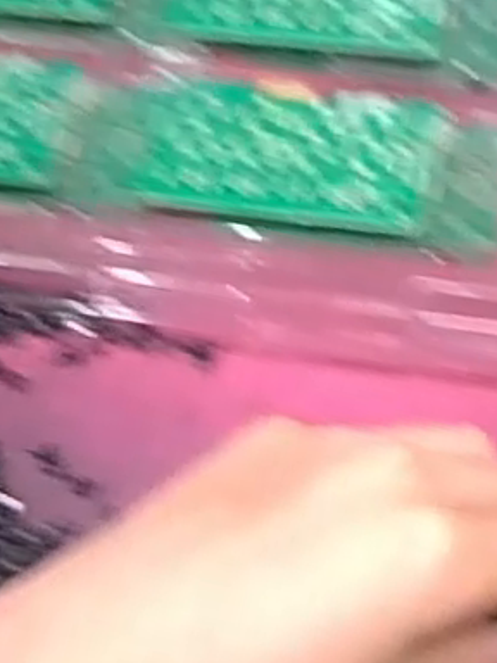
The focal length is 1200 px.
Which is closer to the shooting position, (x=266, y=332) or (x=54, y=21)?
(x=266, y=332)

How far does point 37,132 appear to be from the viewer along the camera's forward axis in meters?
0.397

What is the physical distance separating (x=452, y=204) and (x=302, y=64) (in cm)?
7.3

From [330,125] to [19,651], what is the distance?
19.8 cm

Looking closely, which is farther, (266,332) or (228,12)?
(228,12)

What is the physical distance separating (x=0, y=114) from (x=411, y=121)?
5.35 inches

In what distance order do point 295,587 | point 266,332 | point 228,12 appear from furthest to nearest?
point 228,12 > point 266,332 > point 295,587

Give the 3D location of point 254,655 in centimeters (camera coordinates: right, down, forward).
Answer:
(0.1, 6.6, 25.0)

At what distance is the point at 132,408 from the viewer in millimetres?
375

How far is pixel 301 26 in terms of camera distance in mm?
409

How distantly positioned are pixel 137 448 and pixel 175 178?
87mm

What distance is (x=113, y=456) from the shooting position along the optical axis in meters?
0.369

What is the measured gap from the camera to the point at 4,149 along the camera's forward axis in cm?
39.4

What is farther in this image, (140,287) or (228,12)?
(228,12)

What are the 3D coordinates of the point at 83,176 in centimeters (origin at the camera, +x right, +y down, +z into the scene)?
(-5.3, -5.0, 38.9)

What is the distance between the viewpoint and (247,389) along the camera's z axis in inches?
14.76

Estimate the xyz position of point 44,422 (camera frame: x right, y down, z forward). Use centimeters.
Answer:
(-6.3, 2.8, 37.6)

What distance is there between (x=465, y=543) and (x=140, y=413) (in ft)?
0.475

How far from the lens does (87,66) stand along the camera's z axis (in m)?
0.407

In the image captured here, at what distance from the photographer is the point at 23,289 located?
0.383 m

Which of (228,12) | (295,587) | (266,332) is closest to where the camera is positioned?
(295,587)

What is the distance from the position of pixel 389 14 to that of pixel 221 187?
3.38 inches

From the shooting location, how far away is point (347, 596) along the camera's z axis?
25.0 cm
